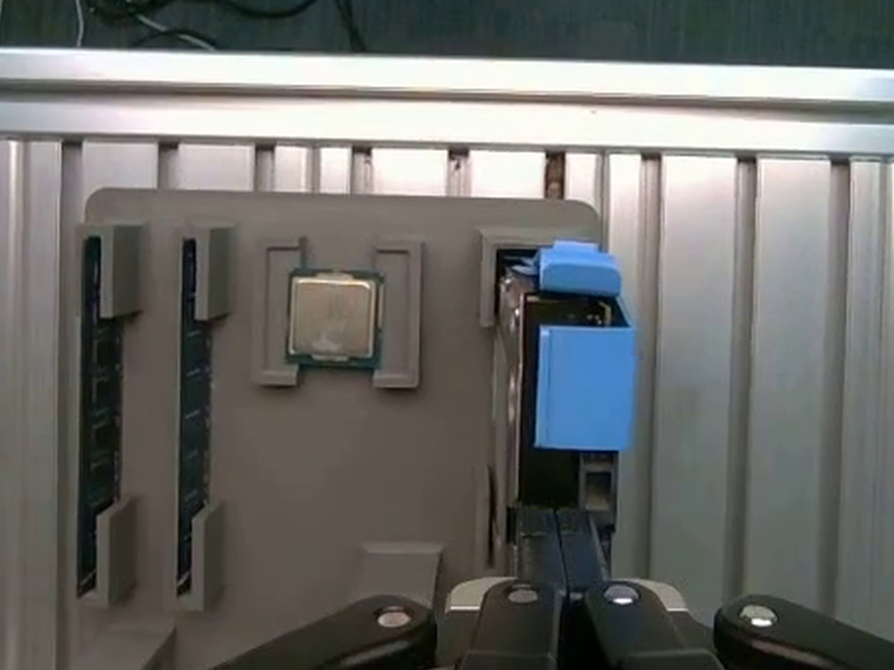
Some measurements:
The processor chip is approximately 0.034 m in width.
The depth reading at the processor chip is 0.302 m.
